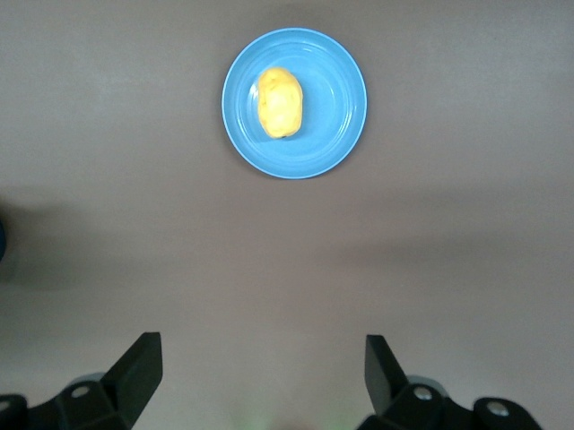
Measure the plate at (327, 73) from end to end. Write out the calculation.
Physical size ≈ 20.3 cm
Edge pixels: (294, 28), (294, 178)
Size in pixels = 178 - 28 = 150 px
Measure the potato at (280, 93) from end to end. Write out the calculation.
Physical size ≈ 8.8 cm
Edge pixels: (279, 137), (281, 68)
Size in pixels = sqrt((281 - 279)^2 + (137 - 68)^2) = 69 px
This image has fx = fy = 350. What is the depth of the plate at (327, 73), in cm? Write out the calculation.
Depth = focal length * physical size / size in pixels = 350 * 20.3 / 150 = 47.4 cm
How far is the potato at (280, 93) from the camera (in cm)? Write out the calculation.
Depth = focal length * physical size / size in pixels = 350 * 8.8 / 69 = 44.6 cm
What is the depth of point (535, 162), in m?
0.522
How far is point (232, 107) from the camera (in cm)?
48.7
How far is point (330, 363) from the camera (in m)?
0.609
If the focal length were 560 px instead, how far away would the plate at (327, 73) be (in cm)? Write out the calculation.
Depth = focal length * physical size / size in pixels = 560 * 20.3 / 150 = 75.8 cm
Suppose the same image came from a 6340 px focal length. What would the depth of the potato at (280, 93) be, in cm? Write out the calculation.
Depth = focal length * physical size / size in pixels = 6340 * 8.8 / 69 = 808.6 cm
